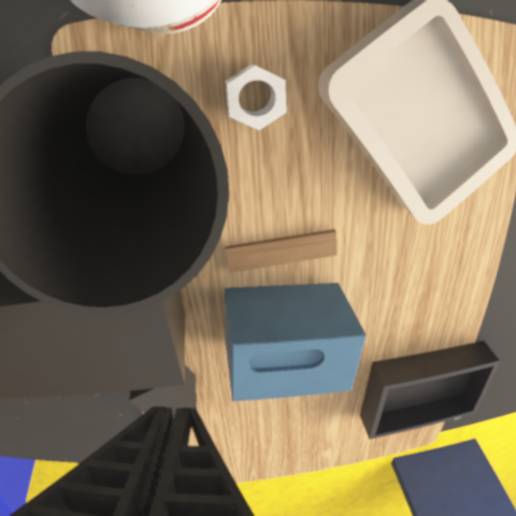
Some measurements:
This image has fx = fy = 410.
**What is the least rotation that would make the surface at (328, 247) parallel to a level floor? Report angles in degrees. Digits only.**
0

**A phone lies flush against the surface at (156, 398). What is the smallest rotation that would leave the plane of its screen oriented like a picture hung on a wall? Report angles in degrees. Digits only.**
90

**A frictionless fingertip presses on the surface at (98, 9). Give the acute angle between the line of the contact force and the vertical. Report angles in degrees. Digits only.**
60

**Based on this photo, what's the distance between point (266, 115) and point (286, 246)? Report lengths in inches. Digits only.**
2.9

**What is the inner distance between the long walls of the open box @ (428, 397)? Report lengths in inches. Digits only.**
2.1

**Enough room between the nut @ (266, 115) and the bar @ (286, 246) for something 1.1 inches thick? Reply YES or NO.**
YES

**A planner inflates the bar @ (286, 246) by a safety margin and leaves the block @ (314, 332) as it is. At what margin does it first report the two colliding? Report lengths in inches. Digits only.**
0.5

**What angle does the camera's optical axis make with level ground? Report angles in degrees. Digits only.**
59

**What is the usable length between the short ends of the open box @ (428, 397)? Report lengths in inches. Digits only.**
3.7

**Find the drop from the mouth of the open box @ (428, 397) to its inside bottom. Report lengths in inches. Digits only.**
0.8

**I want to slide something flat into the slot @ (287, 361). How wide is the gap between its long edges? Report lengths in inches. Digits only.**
0.5

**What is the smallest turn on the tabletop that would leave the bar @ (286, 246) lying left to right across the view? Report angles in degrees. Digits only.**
6

